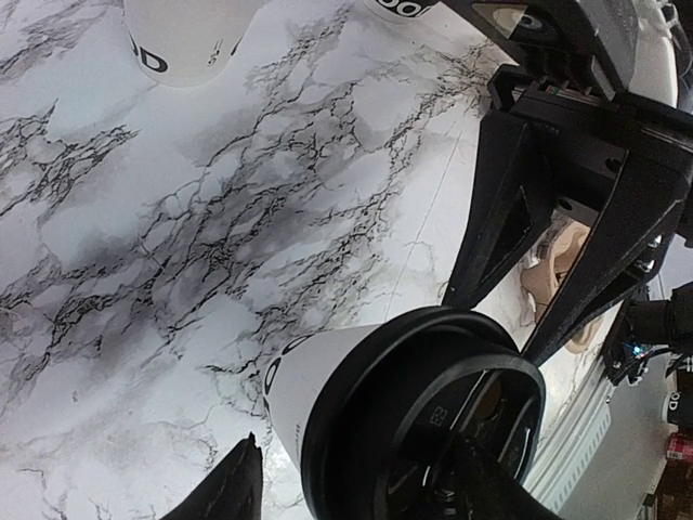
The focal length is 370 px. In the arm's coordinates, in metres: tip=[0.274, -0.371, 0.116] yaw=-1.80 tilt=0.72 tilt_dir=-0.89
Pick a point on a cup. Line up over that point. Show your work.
Cup: at (184, 40)
Going straight down, the gripper lands at: (356, 457)
Offset right in the picture ≈ -0.058 m
Offset up in the picture ≈ 0.164 m
Picture right, in the arm's axes = (cos(yaw), sin(yaw)) = (cos(-1.80), sin(-1.80)) = (-0.227, -0.974)
Picture up, in the arm's axes = (-sin(yaw), cos(yaw)) = (0.974, -0.227)
Move = offset right · picture right + offset up · picture up = -0.058 · (-0.227, -0.974) + 0.164 · (0.974, -0.227) = (0.173, 0.019) m
Goal = tip + move = (0.274, -0.371) + (0.173, 0.019) = (0.447, -0.352) m
Length of the move = √(0.173² + 0.019²) = 0.174 m
Already lined up (within 0.02 m)? 0.174 ≥ 0.02, so no
